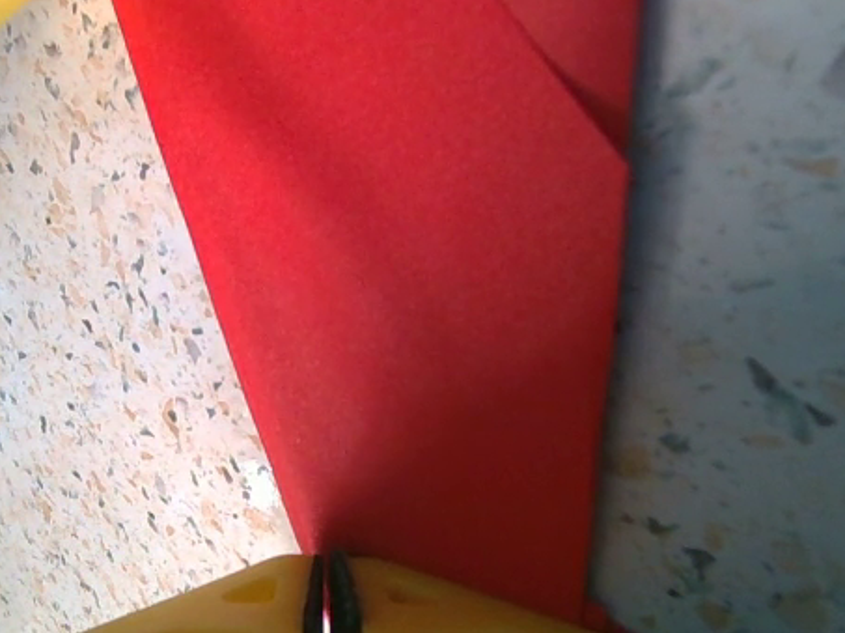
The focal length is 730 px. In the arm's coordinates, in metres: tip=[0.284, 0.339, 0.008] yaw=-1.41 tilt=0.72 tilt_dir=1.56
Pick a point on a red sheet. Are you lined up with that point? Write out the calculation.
Red sheet: at (413, 238)
Where the gripper would land if lowered vertically: (343, 582)
Error right in the picture ≈ 0.011 m
Error up in the picture ≈ 0.047 m
Picture right, in the arm's axes = (cos(yaw), sin(yaw)) = (cos(-1.41), sin(-1.41)) = (0.160, -0.987)
Picture up, in the arm's axes = (-sin(yaw), cos(yaw)) = (0.987, 0.160)
Move = error right × picture right + error up × picture up = 0.011 × (0.160, -0.987) + 0.047 × (0.987, 0.160) = (0.048, -0.003) m
Target = tip + move = (0.284, 0.339) + (0.048, -0.003) = (0.332, 0.336) m
Distance to move = √(0.048² + (-0.003)²) = 0.048 m
Lined up (within 0.02 m)? 0.048 ≥ 0.02, so no
